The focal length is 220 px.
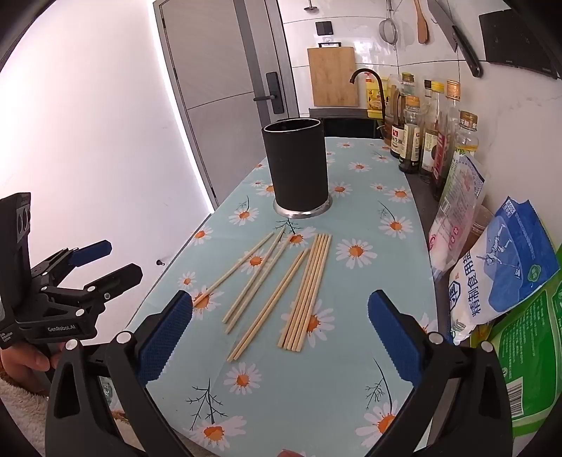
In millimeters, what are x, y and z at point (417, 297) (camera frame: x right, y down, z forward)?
(180, 82, 230)

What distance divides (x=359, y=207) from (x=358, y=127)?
0.861 meters

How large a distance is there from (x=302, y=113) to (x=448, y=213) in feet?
3.851

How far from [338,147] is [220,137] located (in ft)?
3.649

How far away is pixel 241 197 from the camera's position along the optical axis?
0.494 meters

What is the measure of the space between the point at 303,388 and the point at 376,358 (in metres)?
0.085

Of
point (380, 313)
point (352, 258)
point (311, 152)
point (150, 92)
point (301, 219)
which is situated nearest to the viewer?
point (380, 313)

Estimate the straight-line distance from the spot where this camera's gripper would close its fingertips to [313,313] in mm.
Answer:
142

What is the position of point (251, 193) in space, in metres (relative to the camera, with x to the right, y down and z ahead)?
(-0.064, -0.095, 0.501)

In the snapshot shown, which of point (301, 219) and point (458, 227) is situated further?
point (301, 219)

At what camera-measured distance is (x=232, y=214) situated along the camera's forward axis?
0.447 metres

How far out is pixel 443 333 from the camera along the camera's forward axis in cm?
18.2

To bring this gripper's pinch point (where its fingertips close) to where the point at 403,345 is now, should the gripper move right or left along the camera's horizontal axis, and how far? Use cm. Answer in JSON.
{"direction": "right", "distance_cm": 4.8}

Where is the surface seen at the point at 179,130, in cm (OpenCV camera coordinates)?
(-80.5, -83.7, 147.2)

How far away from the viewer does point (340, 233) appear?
0.349 m

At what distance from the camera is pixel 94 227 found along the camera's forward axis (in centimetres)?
95.1

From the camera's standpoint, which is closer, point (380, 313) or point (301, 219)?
point (380, 313)

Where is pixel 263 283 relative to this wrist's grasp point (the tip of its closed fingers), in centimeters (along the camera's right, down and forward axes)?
(-2.3, 3.3, 17.1)

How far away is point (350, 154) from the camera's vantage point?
59.8cm

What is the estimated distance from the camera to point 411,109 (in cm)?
37.2

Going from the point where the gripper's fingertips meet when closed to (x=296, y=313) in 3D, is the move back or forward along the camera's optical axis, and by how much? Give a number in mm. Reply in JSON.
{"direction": "forward", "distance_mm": 125}

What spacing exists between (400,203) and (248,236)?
303 mm

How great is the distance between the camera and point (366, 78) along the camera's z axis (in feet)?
2.795

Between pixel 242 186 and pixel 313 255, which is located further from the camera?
pixel 242 186

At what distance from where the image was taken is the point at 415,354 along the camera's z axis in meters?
0.057

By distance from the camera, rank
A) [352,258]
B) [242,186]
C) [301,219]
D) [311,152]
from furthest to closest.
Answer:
[242,186], [301,219], [311,152], [352,258]

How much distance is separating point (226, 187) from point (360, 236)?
1597 mm
